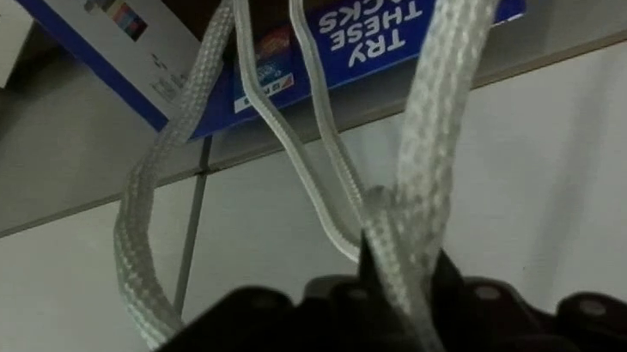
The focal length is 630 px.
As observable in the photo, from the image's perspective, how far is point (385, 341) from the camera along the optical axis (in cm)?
10.4

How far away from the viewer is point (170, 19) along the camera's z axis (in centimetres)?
41.5

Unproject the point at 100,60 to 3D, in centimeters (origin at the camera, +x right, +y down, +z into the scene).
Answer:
(-13.1, -7.1, 38.3)

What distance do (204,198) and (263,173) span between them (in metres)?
0.05

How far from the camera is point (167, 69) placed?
41.2 cm

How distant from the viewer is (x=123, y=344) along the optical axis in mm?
379

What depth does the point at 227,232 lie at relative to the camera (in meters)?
0.40

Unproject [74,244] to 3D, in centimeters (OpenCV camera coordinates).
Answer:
(-18.0, 5.1, 46.5)

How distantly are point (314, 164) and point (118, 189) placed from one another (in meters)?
0.17

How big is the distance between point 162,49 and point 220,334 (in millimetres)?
328

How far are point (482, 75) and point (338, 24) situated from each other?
9.6cm

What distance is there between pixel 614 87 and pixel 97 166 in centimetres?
38.4

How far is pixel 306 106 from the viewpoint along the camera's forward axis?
1.431 feet

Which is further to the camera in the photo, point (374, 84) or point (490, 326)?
point (374, 84)

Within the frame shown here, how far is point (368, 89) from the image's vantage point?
1.390 feet

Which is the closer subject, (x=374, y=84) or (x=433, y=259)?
(x=433, y=259)

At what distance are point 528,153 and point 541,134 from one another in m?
0.01

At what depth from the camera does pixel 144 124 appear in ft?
1.72

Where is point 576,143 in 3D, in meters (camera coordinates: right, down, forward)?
(0.132, -0.016, 0.326)

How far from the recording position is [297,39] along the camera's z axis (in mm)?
423

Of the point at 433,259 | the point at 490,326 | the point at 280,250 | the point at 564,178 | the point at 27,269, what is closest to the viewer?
the point at 490,326

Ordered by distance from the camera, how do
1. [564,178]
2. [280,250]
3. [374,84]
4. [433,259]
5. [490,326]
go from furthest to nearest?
[374,84]
[280,250]
[564,178]
[433,259]
[490,326]
